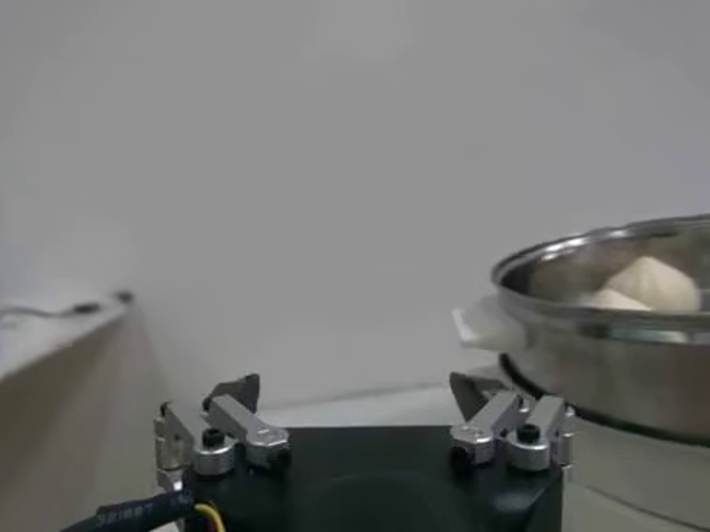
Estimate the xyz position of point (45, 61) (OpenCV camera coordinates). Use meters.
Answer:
(-0.448, -0.296, 0.661)

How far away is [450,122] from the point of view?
0.645 m

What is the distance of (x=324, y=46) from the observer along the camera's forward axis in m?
0.636

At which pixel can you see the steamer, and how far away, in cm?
[674,369], 25.4 cm

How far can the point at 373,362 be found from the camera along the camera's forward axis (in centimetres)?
71.0

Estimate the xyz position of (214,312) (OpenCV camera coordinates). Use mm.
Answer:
(-214, 71, 711)

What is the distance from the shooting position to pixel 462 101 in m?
0.639

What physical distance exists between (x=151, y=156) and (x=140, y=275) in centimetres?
17.8

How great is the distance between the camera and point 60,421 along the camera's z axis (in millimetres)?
753

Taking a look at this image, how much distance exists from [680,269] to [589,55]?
0.317 metres

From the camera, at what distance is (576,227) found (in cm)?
66.1

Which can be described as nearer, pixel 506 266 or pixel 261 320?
pixel 506 266

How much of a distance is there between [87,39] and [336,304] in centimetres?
51.7

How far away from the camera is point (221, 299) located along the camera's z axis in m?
0.707

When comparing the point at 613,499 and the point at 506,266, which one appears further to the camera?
the point at 506,266

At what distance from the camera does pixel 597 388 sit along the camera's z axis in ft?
0.956

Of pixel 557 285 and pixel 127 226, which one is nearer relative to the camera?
pixel 557 285

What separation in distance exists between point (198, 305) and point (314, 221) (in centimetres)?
21.9
